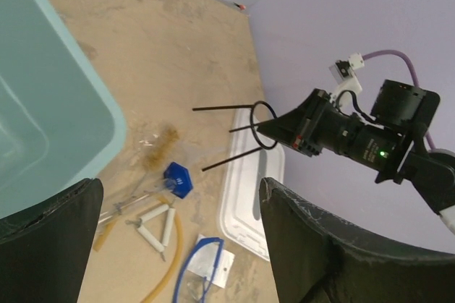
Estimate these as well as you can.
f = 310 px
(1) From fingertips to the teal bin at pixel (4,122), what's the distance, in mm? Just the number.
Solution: 259
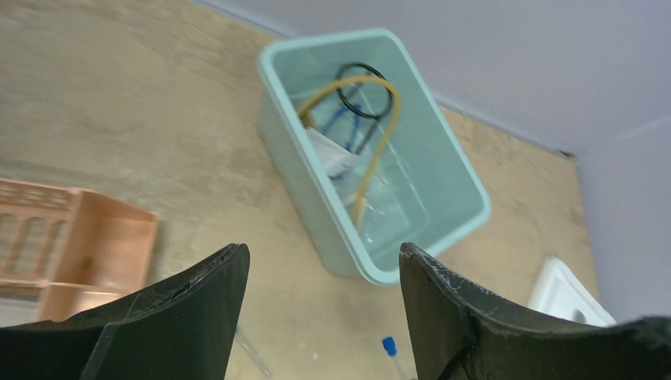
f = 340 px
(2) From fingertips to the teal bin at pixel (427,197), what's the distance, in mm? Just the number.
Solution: 390
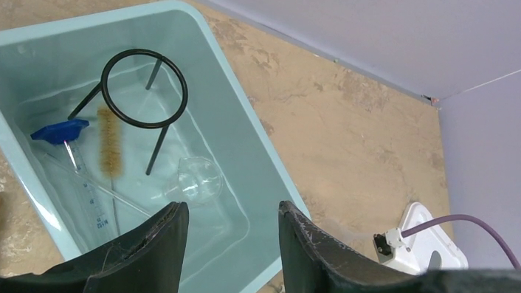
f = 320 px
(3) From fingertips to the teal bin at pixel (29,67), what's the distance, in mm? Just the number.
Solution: 247
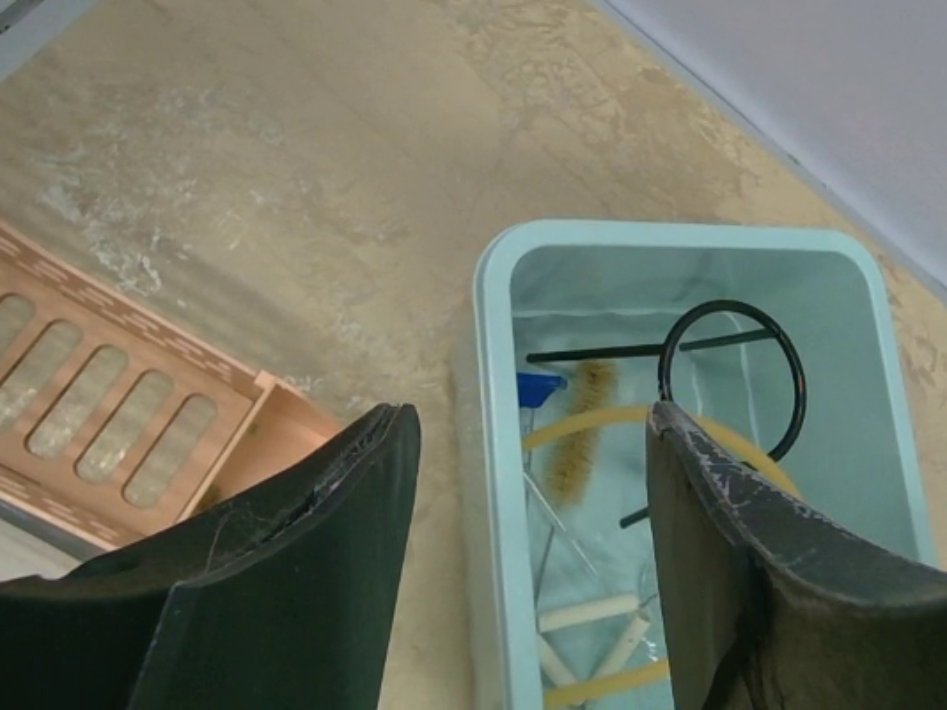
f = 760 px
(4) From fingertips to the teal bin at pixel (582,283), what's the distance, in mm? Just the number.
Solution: 234
